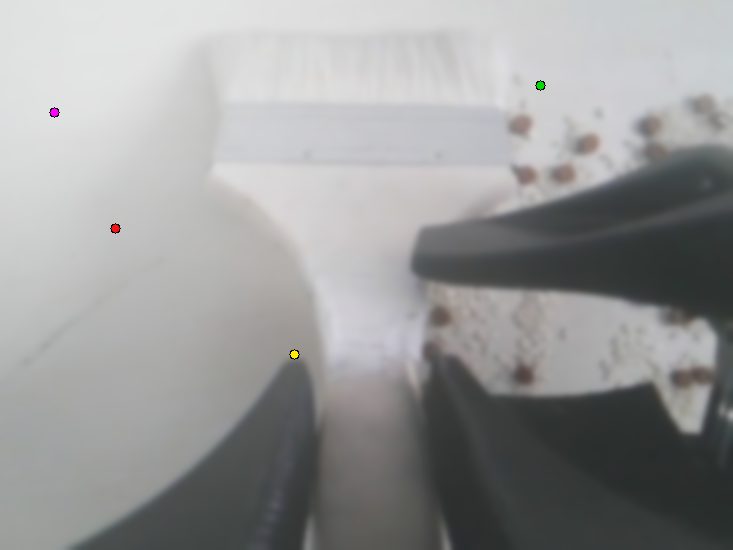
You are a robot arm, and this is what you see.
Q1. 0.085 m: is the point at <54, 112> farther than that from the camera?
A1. Yes.

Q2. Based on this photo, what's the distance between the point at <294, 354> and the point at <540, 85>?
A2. 0.141 m.

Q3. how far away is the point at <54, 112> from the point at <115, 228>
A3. 0.046 m.

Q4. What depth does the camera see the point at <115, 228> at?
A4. 0.206 m.

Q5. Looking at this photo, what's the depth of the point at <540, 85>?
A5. 0.221 m.

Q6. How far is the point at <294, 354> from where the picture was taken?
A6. 0.213 m.

